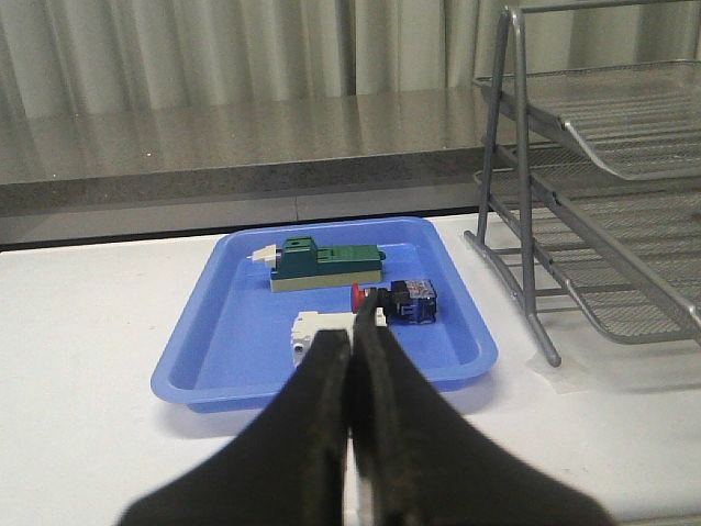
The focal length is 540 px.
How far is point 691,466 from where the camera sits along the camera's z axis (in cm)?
34.1

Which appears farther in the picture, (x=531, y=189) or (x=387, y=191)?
(x=387, y=191)

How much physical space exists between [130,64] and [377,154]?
0.693m

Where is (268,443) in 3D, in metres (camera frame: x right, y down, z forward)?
(-0.010, 0.022, 0.068)

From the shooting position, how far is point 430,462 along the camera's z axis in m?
0.066

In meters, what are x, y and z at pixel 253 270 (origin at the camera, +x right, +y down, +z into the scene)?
(-0.110, 0.009, 0.612)

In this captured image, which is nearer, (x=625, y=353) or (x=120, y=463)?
(x=120, y=463)

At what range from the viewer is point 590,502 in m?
0.060

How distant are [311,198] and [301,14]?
1.833 feet

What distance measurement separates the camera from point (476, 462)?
6.8 centimetres

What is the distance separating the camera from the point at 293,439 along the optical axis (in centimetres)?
6.9

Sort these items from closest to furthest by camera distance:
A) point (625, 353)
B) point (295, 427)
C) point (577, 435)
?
point (295, 427) < point (577, 435) < point (625, 353)

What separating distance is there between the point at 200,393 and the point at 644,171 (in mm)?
335

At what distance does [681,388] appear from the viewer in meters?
0.404

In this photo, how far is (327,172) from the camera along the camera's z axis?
2.302 ft

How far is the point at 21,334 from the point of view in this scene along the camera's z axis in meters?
0.527

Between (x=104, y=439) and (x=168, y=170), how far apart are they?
0.391 metres

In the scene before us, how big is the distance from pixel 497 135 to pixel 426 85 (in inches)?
26.01

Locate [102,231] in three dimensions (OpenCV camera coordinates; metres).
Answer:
(-0.331, -0.043, 0.728)

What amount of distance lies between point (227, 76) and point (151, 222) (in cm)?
51.7

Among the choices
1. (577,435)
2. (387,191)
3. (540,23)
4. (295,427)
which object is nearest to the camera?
(295,427)

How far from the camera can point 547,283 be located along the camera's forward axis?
0.518m
